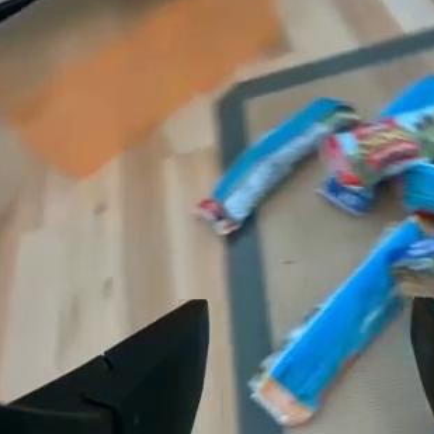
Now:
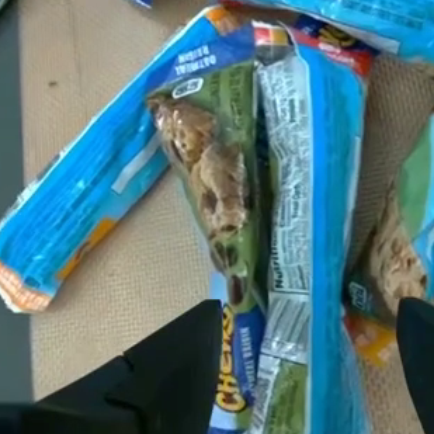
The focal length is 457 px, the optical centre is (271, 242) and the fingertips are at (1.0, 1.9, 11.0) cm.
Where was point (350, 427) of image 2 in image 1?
out of view
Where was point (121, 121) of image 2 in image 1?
[366, 285]
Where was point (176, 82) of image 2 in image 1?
[410, 260]
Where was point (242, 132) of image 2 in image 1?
out of view
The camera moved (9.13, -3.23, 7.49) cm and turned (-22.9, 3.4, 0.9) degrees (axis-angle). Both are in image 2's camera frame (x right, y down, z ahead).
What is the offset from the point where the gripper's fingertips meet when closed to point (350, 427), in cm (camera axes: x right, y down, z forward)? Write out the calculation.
Match in image 1: out of view, so can't triangulate
Depth by eye ≈ 13.6 cm
Right of the camera = (x − centre x) × depth / focal length = (350 − 271) × 13.6 / 457 = 2.4 cm
Down from the camera = (y − centre y) × depth / focal length = (427 − 242) × 13.6 / 457 = 5.5 cm
From the fingertips = (right, down, depth) − fingertips = (2.4, 5.5, 13.6) − (1.0, 1.9, 11.0) = (1.4, 3.6, 2.6) cm
If I closed now, would that point be between the fingertips? no
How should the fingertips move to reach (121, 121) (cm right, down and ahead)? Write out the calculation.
Match in image 1: (366, 285)
Lens distortion: small
Without the rotation = (366, 285) rotated by (22.9, -3.4, -0.9) degrees = (340, 97)
Shift in x = 340 − 121 = 219 px
Pixels from centre = 340 − 271 = 69 px
Depth = (focal length × move right − pixels from centre × move ahead) / shift = (457 × 9.13 − 69 × 7.49) / 219 = (4172.41 − 516.81) / 219 = 3655.6 / 219 = 16.7 cm
Right of the camera = (x − centre x) × depth / focal length = (121 − 271) × 16.7 / 457 = -5.5 cm
Down from the camera = (y − centre y) × depth / focal length = (121 − 242) × 16.7 / 457 = -4.4 cm
From the fingertips = (right, down, depth) − fingertips = (-5.5, -4.4, 16.7) − (1.0, 1.9, 11.0) = (-6.5, -6.3, 5.7) cm
If I closed now, would that point be between the fingertips? no
